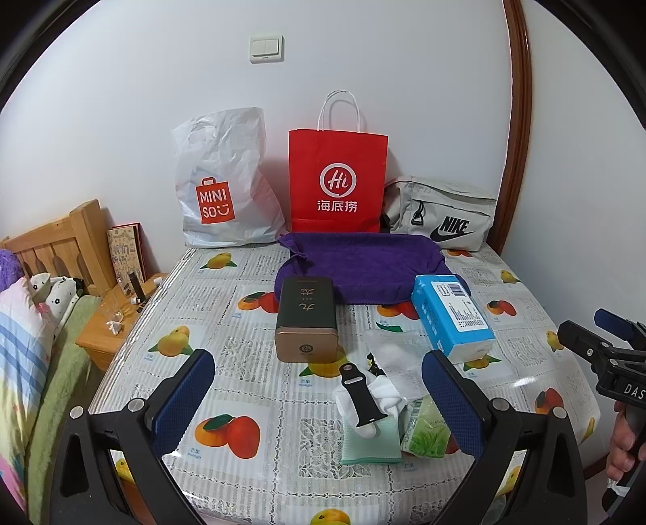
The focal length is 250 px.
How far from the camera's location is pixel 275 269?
1.676 feet

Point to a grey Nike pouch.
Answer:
(442,214)

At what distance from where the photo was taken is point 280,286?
1.348ft

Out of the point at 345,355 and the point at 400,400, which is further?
the point at 345,355

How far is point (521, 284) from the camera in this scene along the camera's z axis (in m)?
0.505

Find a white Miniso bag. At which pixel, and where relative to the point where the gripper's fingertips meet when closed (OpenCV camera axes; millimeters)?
(220, 186), offset (-204, -230, 330)

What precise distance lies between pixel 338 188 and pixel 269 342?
0.386 meters

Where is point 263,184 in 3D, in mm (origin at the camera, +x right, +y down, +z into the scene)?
(-126, -217, 524)

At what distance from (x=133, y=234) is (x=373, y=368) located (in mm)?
844

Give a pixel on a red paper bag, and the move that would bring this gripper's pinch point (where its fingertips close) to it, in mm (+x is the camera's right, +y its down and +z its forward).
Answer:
(337, 178), offset (44, -272, 410)

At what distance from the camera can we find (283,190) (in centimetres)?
67.2

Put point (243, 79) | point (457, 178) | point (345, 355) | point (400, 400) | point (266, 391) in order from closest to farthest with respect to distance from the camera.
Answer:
1. point (400, 400)
2. point (266, 391)
3. point (345, 355)
4. point (243, 79)
5. point (457, 178)

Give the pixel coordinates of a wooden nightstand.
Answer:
(98, 337)

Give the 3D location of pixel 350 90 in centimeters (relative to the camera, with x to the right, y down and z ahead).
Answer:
(8.3, -50.6, 51.3)

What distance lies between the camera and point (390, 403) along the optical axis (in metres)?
0.238

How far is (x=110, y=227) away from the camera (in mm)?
674

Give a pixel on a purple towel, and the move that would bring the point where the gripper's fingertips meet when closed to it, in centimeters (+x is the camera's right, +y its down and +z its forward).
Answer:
[365, 265], offset (10.3, -6.8, 40.1)

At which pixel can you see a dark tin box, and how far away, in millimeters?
(306, 319), 316 millimeters

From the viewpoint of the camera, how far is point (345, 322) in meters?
0.401

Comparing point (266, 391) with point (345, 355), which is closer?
point (266, 391)

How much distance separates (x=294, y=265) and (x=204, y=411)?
29.8 cm

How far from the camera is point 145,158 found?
1.859 ft

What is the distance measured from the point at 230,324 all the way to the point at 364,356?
218 mm
